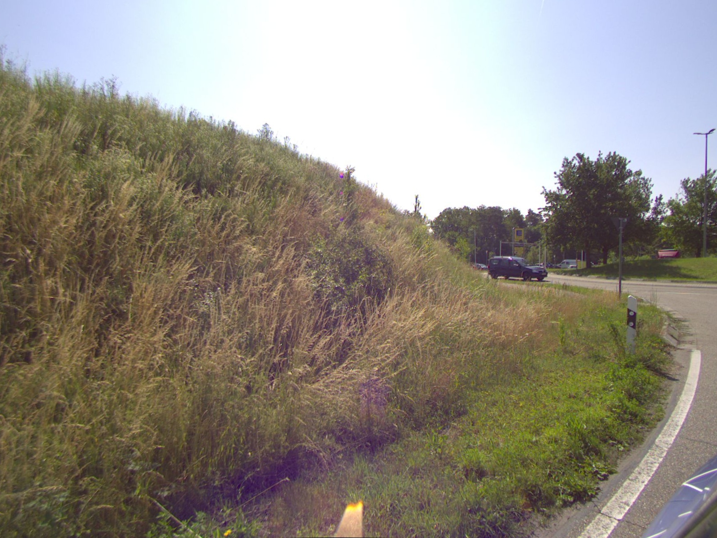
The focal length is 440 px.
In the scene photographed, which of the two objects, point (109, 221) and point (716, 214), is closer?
point (109, 221)

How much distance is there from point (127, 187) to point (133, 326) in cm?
357

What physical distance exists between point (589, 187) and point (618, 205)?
2.57 m

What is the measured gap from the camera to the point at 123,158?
22.7 ft

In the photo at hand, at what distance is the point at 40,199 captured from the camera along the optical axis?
18.0 feet

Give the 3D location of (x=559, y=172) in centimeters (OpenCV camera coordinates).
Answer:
(1714, -790, 3867)

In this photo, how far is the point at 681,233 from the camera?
44466 mm

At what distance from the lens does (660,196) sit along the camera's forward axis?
44342 millimetres

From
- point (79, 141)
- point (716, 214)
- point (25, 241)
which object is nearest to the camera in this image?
point (25, 241)

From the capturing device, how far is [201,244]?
6.03 m

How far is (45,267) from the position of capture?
460cm

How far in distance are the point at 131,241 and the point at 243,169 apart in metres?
4.62

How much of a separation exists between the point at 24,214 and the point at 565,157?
41.9 meters

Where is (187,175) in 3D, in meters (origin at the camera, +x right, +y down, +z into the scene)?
(-3.15, -1.65, 8.01)

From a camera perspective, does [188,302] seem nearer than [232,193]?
Yes

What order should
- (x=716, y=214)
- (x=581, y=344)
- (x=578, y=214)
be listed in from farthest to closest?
(x=716, y=214) > (x=578, y=214) > (x=581, y=344)

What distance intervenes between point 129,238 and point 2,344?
2423 millimetres

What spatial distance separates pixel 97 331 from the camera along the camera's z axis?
14.1 feet

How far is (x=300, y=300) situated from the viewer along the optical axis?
5596mm

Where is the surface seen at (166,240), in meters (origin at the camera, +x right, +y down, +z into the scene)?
(-2.56, -0.37, 5.81)

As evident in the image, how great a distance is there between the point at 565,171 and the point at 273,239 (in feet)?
123

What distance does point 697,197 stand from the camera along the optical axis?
1785 inches

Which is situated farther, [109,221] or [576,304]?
[576,304]
